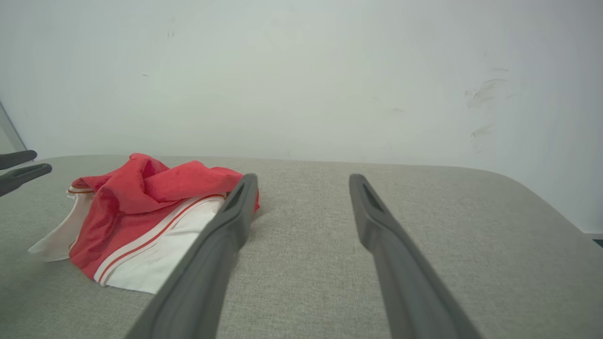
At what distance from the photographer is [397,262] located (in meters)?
0.068

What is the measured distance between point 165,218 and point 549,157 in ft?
2.781

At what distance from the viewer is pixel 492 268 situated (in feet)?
0.767

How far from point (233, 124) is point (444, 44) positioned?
531 mm

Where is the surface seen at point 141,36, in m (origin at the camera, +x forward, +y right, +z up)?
(0.551, -0.394, 0.326)

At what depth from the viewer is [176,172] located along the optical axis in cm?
25.4

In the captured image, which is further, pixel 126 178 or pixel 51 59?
pixel 51 59

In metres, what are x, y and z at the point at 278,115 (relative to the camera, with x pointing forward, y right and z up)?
(0.597, -0.057, 0.136)

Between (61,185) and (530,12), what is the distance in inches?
37.72

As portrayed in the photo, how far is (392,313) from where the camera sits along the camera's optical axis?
6.5cm

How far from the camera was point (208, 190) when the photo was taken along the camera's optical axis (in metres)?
0.251

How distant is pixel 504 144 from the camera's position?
1.829ft

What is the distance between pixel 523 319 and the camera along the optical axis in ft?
0.611

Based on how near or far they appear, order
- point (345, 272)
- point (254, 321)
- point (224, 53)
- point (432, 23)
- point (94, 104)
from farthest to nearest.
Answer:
point (94, 104) > point (224, 53) > point (432, 23) > point (345, 272) > point (254, 321)

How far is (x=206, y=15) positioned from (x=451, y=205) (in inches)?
24.38

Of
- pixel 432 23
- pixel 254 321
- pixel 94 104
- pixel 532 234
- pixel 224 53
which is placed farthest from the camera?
pixel 94 104

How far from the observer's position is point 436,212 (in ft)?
1.024

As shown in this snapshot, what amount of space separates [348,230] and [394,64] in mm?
414

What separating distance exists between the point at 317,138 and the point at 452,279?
44.7cm

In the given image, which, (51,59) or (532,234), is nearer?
(532,234)

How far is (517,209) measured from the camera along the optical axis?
12.78 inches

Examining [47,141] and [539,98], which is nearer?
[539,98]

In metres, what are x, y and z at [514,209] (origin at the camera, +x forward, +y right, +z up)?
(0.324, 0.312, -0.062)
